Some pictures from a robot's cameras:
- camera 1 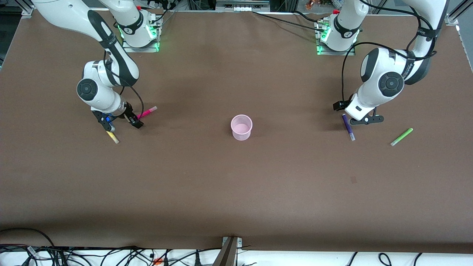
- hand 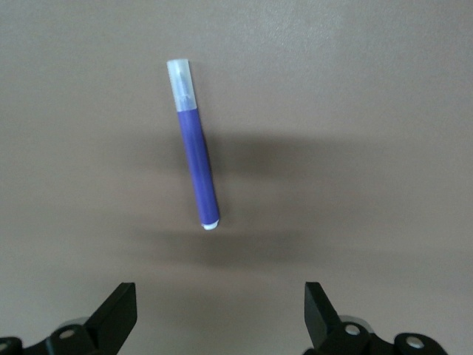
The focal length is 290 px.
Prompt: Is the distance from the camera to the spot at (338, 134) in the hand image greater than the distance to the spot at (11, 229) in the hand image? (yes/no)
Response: No

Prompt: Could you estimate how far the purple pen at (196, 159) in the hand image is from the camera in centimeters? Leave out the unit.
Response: 22.0

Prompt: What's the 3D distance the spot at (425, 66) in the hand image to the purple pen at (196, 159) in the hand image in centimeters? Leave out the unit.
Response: 17.1

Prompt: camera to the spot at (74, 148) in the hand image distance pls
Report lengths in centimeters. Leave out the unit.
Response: 23.5

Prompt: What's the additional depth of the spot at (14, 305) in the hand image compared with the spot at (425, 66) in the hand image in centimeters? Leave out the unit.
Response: 10.7

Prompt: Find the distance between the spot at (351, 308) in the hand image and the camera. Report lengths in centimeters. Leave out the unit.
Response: 25.8

